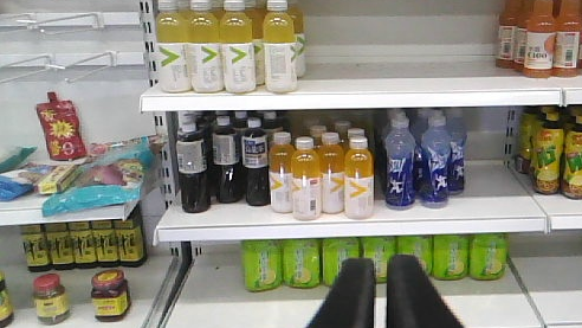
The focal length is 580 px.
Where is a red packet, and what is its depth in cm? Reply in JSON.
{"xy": [58, 114], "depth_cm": 149.9}
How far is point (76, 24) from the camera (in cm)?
143.3
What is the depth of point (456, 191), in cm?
143.9
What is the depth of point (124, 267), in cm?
156.4
